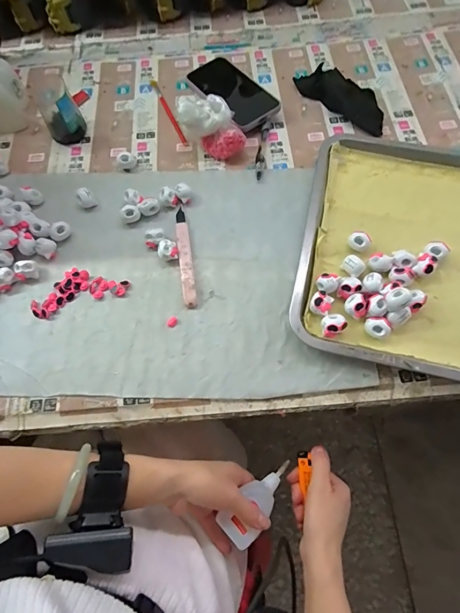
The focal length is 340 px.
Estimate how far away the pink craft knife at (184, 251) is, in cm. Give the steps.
Edge pixels: (179, 206), (191, 308)
Real size across the view ≈ 12.4 cm
Apparent size = √((191 - 179)² + (308 - 206)²) = 103 px
Depth = focal length × real size / apparent size = 340 × 12.4 / 103 = 40.9 cm
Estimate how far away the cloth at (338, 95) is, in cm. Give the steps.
Edge pixels: (293, 77), (382, 129)
Real size across the view ≈ 15.3 cm
Apparent size = √((382 - 293)² + (129 - 77)²) = 103 px
Depth = focal length × real size / apparent size = 340 × 15.3 / 103 = 50.5 cm
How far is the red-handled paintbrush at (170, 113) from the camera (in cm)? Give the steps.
Edge pixels: (151, 80), (187, 145)
Real size across the view ≈ 11.4 cm
Apparent size = √((187 - 151)² + (145 - 80)²) = 74 px
Depth = focal length × real size / apparent size = 340 × 11.4 / 74 = 52.4 cm
